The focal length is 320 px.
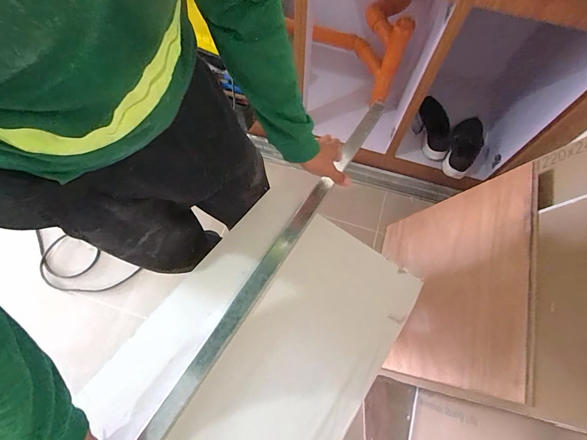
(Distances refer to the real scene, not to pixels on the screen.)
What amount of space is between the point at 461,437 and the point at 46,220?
110.7 cm

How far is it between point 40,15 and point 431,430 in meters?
1.209

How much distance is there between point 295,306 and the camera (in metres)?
0.630

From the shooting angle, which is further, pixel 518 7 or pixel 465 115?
pixel 465 115

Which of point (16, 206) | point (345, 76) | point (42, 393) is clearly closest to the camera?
point (42, 393)

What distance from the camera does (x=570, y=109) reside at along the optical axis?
0.892m

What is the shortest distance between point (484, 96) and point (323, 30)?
0.700m

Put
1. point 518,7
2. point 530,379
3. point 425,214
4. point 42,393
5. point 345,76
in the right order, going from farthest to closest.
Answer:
point 345,76 > point 425,214 > point 518,7 > point 530,379 > point 42,393

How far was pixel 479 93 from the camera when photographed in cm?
129.5

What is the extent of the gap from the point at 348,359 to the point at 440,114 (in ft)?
3.576

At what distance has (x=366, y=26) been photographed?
1141 mm

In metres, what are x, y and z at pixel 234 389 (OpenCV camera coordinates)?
(-0.099, 0.288, 0.536)

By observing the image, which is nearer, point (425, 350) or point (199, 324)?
point (199, 324)

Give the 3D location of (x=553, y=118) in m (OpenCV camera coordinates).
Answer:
(0.781, -0.305, 0.948)

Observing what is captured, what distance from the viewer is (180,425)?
1.653 feet

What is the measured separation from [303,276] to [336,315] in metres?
0.104

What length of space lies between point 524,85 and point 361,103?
574 millimetres

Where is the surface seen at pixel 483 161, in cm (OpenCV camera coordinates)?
(73.3, -22.6, 121.8)

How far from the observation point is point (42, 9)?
20.2 cm

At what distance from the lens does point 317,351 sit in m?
0.574

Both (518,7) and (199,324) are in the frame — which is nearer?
(199,324)

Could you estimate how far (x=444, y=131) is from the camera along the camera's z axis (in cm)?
124.4

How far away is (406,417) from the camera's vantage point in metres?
1.009
